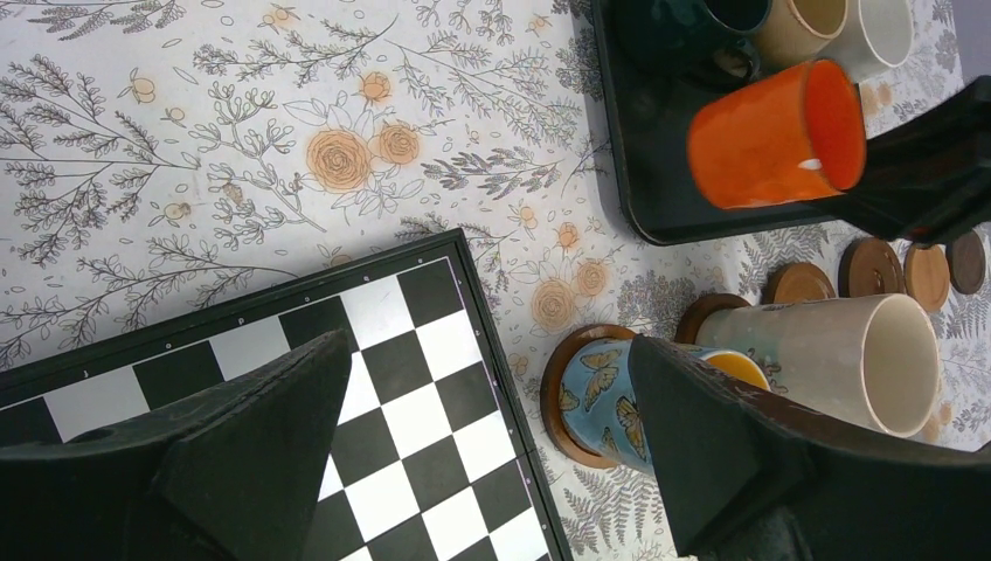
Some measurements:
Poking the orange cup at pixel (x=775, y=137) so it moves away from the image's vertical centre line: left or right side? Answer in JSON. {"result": "left"}
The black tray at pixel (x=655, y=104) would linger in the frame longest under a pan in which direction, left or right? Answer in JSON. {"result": "right"}
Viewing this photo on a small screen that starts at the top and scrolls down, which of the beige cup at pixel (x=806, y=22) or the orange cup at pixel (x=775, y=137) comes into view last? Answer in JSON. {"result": "the orange cup"}
